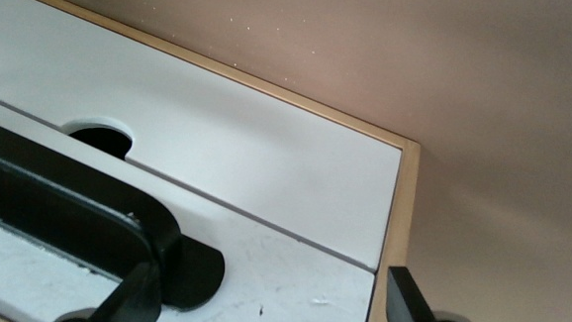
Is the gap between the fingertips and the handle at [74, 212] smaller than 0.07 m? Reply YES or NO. NO
